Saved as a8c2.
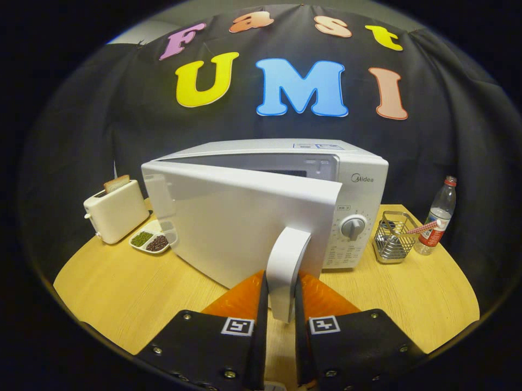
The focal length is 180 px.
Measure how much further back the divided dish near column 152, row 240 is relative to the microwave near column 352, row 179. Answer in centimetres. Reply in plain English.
Something like 21.9 centimeters.

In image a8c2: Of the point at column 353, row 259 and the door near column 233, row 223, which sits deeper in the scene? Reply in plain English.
The point at column 353, row 259 is farther.

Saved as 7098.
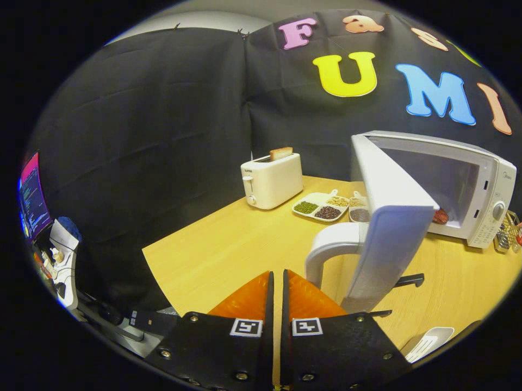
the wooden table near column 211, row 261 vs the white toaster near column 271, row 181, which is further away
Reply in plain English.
The white toaster is further away.

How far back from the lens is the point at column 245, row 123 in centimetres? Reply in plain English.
I'd estimate 93.6 centimeters.

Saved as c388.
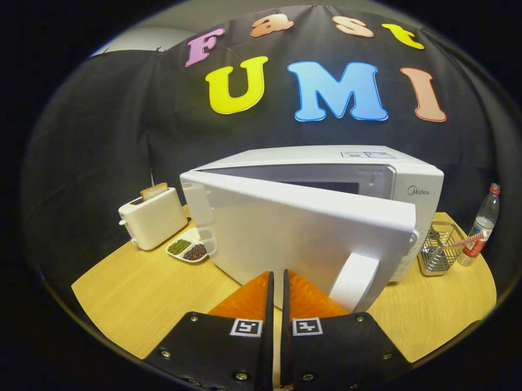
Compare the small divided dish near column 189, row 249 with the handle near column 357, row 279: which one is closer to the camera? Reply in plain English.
The handle.

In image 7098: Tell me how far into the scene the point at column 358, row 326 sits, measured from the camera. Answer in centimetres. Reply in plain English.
Approximately 5.0 centimeters.

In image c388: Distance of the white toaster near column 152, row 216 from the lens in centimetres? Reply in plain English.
Its depth is about 47.0 centimeters.

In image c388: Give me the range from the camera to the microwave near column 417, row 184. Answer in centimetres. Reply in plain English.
Depth: 14.1 centimeters.

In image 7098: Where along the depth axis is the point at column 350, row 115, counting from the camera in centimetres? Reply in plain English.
64.4 centimeters, roughly.

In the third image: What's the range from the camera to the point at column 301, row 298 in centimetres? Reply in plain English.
9.3 centimeters, roughly.

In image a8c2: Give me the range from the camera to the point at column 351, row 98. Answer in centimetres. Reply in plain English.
Close to 50.5 centimeters.

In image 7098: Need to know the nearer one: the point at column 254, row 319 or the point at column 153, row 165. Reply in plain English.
I'd say the point at column 254, row 319.

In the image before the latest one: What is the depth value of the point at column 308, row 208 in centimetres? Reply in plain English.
It's roughly 50.9 centimeters from the lens.

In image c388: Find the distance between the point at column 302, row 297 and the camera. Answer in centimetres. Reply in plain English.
The point at column 302, row 297 sits about 9.5 centimeters away.

